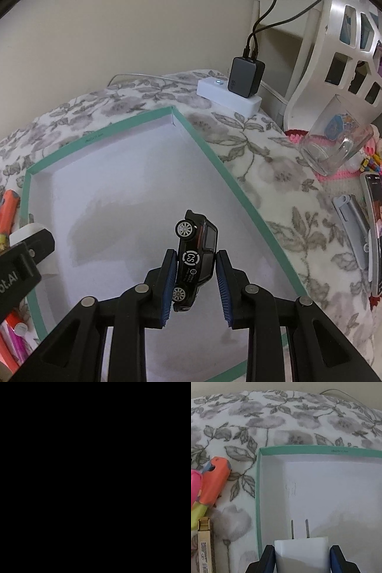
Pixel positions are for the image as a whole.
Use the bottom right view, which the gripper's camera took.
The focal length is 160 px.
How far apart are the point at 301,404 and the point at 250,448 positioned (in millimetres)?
168

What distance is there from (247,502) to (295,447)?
9.4cm

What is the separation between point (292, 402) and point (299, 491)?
9.16 inches

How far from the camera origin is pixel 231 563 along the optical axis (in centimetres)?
14.7

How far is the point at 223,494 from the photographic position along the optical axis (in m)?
0.20

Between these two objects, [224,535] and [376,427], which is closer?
[224,535]

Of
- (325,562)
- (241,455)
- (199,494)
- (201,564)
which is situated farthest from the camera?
(241,455)

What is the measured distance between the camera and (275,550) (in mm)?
103

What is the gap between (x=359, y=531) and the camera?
0.17 meters

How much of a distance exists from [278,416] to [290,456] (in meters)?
0.12

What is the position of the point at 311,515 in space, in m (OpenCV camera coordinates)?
(0.030, 0.045, 0.180)

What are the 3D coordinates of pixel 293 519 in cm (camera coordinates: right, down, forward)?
(0.7, 4.9, 17.6)

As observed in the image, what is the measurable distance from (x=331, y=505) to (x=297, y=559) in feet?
0.35

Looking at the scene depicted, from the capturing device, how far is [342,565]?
0.08 metres

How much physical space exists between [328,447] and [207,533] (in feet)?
0.61

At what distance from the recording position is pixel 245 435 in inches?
10.06

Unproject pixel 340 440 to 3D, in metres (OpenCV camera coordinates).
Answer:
(0.094, -0.070, 0.262)

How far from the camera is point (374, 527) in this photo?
0.17 metres

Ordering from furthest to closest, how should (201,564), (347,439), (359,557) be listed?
(347,439) > (359,557) > (201,564)

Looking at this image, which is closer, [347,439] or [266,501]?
[266,501]

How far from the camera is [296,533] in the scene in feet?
0.55

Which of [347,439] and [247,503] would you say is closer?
[247,503]

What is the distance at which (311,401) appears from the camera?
0.34m
